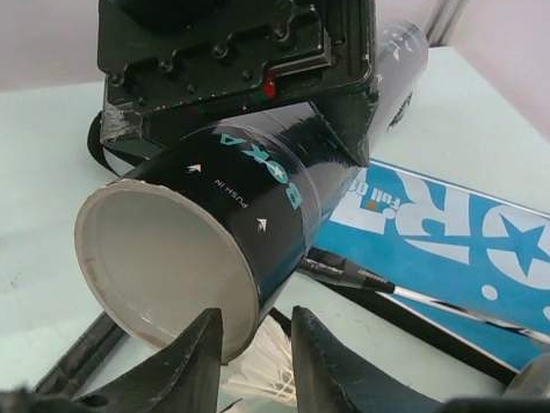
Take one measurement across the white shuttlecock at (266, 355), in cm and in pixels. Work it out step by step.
True span ~ 5.3 cm
Edges: (259, 395), (273, 319)
Span in the image = sqrt((273 - 259)**2 + (395 - 319)**2) = 77 px
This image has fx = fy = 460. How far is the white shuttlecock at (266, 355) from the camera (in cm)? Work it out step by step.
Depth = focal length * true span / span in the image = 460 * 5.3 / 77 = 31.7 cm
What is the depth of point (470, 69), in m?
0.666
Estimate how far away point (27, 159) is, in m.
0.432
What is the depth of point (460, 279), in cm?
42.3
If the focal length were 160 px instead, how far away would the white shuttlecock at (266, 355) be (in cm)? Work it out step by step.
Depth = focal length * true span / span in the image = 160 * 5.3 / 77 = 11.0 cm
